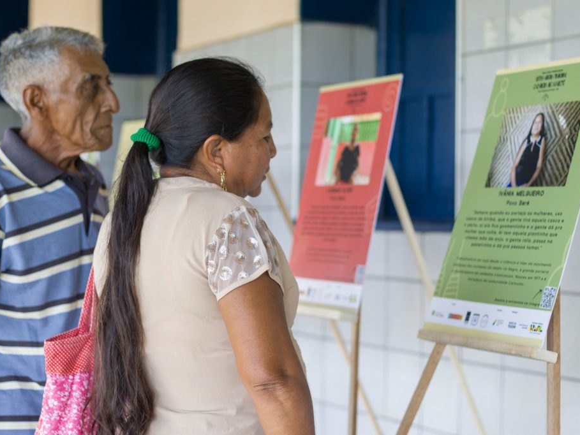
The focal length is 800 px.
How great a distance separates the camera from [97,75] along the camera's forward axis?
214 centimetres

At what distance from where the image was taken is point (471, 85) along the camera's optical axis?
3.01 meters

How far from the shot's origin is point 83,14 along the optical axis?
5278 millimetres

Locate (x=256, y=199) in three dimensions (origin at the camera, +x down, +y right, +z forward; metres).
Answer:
(-0.09, -0.17, 4.03)

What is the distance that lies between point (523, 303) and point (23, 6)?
5489 mm

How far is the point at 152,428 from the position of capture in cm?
137

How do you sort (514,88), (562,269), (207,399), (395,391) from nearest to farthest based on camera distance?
(207,399) → (562,269) → (514,88) → (395,391)

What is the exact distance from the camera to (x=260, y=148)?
4.69 feet

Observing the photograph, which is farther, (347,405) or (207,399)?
(347,405)

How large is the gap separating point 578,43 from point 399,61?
1.12 meters

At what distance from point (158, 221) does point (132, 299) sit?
5.5 inches

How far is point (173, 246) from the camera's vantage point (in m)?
1.30

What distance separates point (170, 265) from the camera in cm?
131

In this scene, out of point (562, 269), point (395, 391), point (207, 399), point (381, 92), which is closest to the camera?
point (207, 399)

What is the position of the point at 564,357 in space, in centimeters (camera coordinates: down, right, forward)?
(48, 94, 275)

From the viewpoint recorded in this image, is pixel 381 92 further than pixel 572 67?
Yes

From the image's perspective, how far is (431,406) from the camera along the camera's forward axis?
128 inches

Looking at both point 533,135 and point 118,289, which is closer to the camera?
point 118,289

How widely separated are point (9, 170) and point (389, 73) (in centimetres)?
224

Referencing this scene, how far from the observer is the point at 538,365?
9.26 feet

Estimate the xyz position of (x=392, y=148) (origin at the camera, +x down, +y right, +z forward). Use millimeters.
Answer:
(-320, 480, 3729)

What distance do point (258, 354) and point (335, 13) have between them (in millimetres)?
2833

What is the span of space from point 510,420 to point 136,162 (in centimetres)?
206
